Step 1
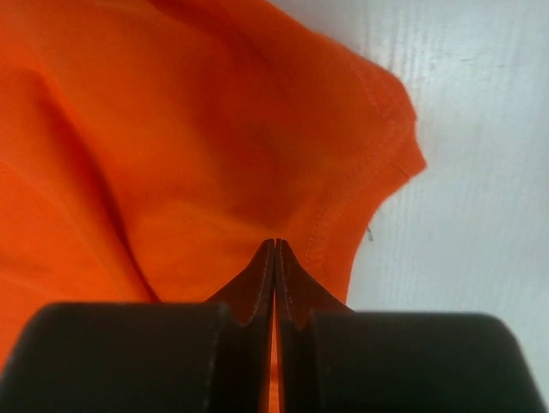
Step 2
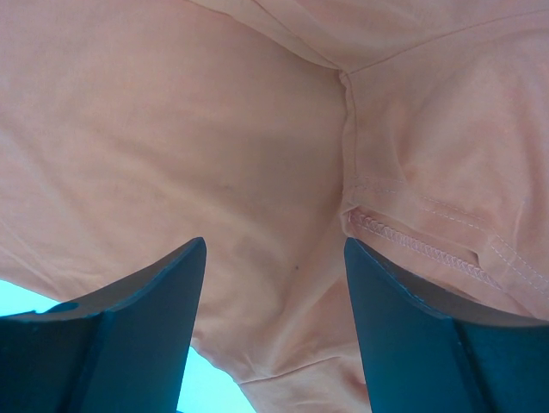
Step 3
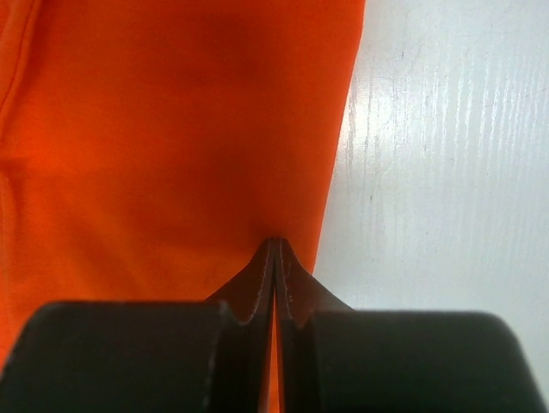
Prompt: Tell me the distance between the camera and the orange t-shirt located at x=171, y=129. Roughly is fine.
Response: About 13 cm from the camera.

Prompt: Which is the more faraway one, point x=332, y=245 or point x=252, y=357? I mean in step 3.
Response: Point x=332, y=245 lies farther out.

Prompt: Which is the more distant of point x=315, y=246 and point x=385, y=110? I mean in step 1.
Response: Point x=315, y=246 is deeper.

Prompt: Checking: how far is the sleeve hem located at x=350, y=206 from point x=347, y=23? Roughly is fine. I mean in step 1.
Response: Around 8 cm.

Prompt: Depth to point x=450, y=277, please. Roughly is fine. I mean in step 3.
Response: Point x=450, y=277 sits about 16 cm away.

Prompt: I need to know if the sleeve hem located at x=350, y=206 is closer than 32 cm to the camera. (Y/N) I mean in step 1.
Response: Y

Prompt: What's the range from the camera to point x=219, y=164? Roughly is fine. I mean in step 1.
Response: The camera is 15 cm from point x=219, y=164.

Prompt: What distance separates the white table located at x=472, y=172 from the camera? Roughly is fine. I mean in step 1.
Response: The depth is 15 cm.

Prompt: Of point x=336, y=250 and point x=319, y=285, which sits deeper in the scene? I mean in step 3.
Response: Point x=336, y=250 is the farther one.

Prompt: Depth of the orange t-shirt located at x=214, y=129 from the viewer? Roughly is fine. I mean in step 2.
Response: 21 cm, roughly.

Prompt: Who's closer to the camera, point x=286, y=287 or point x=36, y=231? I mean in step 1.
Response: Point x=286, y=287, by the look of it.

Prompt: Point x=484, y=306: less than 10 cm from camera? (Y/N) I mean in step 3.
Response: N

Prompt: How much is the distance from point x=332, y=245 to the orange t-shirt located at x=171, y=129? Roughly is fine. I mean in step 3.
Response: Just about 9 cm.

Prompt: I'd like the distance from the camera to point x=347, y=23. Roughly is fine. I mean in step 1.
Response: Somewhere near 13 cm.

